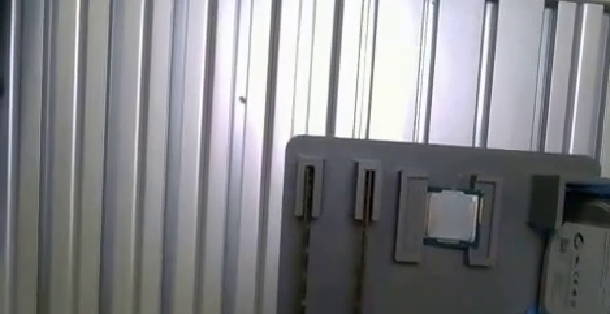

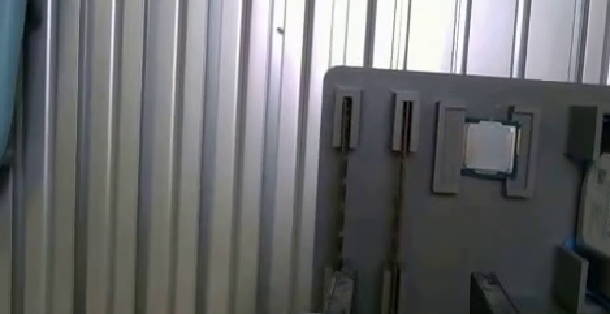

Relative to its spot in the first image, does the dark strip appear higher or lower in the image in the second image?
Higher
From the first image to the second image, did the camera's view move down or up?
Down
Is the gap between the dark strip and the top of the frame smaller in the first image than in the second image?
No
